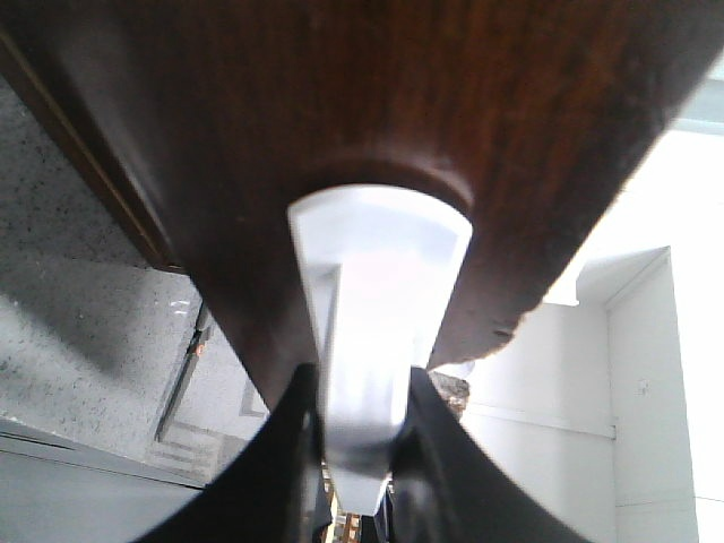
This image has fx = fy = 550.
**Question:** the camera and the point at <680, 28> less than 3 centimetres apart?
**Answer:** no

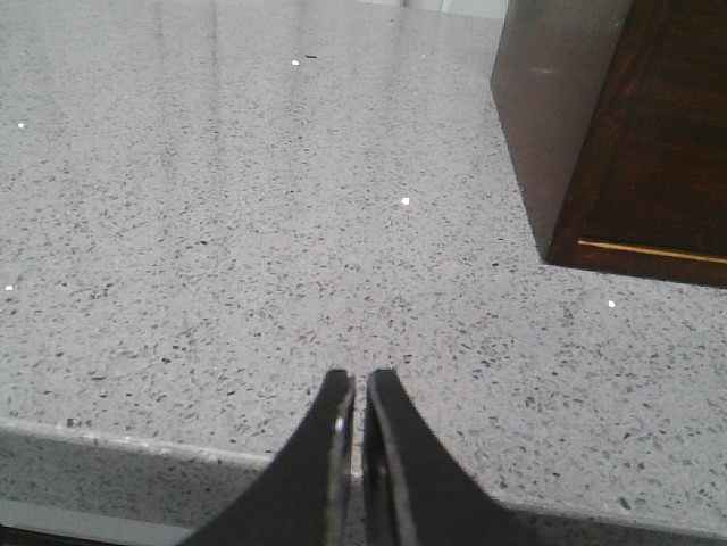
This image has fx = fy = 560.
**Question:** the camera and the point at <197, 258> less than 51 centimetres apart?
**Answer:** yes

